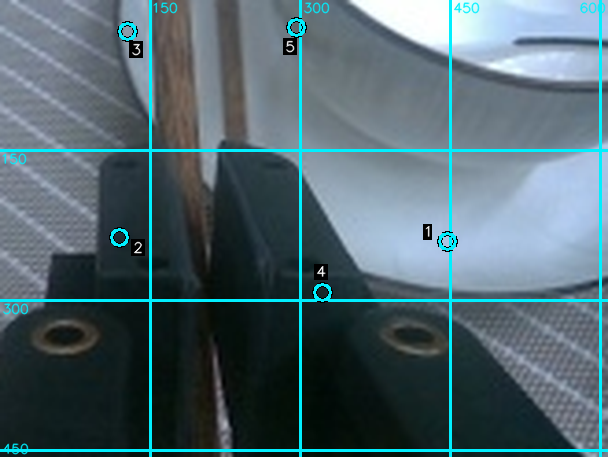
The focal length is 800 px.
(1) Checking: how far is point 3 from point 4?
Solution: 16.6 cm
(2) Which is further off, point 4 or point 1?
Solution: point 1
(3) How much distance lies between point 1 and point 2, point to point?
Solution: 16.2 cm
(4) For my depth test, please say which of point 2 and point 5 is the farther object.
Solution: point 5
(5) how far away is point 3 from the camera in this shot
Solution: 22.4 cm
